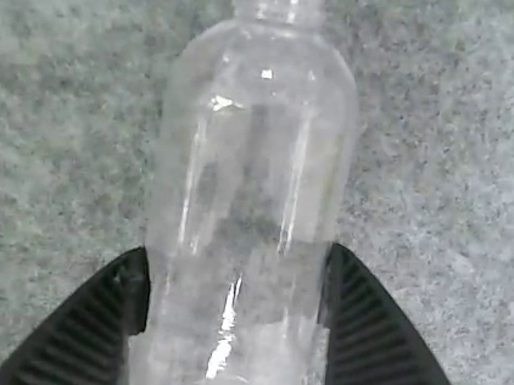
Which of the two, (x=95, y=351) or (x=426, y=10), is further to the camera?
(x=426, y=10)

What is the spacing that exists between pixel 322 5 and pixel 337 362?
0.277 feet

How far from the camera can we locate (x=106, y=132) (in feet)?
0.439

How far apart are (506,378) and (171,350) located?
0.110 m

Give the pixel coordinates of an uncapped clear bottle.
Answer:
(256, 216)

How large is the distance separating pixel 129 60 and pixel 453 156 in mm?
92

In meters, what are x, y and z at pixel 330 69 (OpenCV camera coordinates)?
(0.018, -0.030, 0.133)

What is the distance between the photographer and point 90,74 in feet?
0.425

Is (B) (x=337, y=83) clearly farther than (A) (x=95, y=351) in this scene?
Yes

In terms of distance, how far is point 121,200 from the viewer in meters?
0.139

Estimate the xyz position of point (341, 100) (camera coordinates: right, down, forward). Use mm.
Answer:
(21, -23, 136)

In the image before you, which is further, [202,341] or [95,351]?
[202,341]

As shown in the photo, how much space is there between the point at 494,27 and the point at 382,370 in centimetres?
10.2

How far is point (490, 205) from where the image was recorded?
0.163 metres

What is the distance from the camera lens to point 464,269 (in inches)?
6.54

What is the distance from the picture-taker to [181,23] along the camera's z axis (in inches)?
5.17

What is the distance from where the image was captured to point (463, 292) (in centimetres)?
16.8

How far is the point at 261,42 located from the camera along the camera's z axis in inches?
4.92
